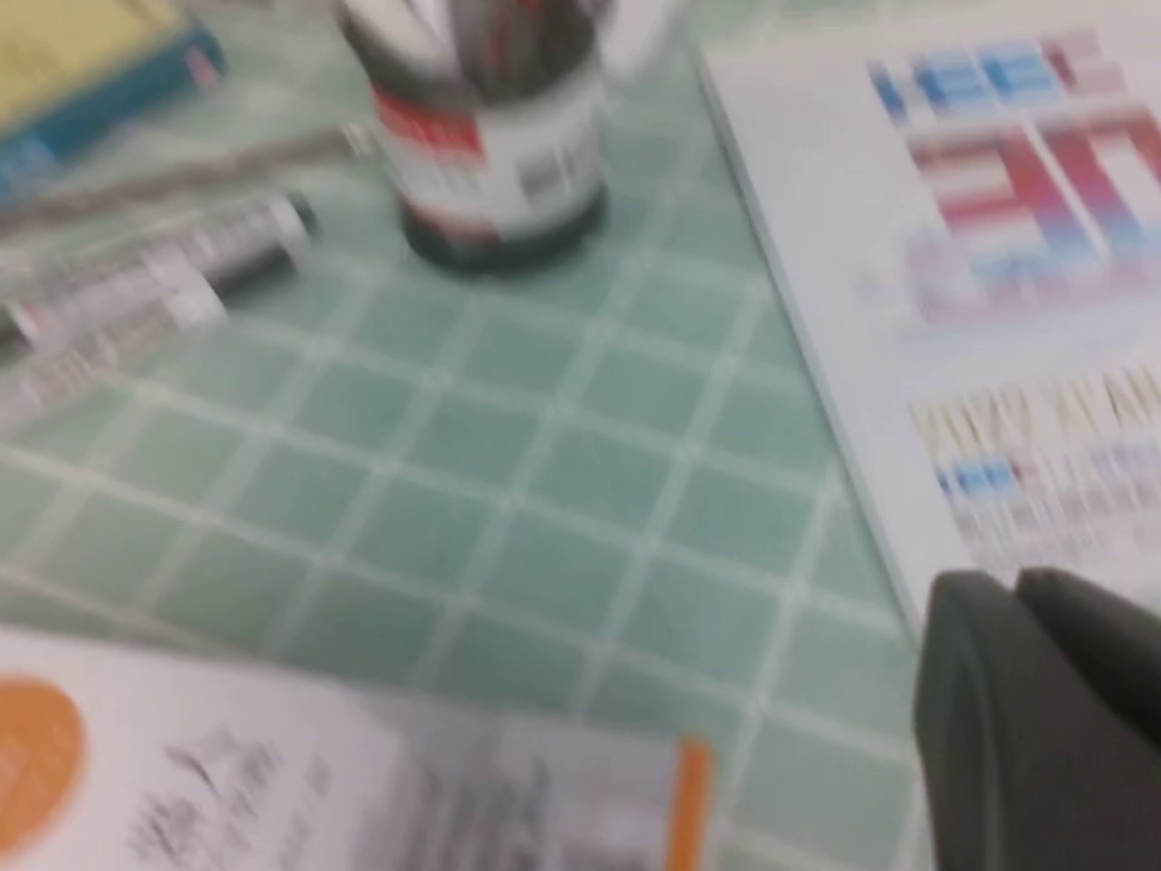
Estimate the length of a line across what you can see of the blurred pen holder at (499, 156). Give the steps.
Physical size: about 7.6 cm
Opposite edges: (380, 135), (599, 135)
Apparent size = 599 - 380 = 219 px
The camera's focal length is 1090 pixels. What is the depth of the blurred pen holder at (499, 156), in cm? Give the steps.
Depth = focal length * physical size / apparent size = 1090 * 7.6 / 219 = 37.8 cm
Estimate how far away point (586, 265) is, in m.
0.415
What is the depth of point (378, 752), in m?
0.267
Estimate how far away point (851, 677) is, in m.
0.315
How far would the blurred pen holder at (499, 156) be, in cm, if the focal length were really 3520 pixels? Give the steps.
Depth = focal length * physical size / apparent size = 3520 * 7.6 / 219 = 122.2 cm
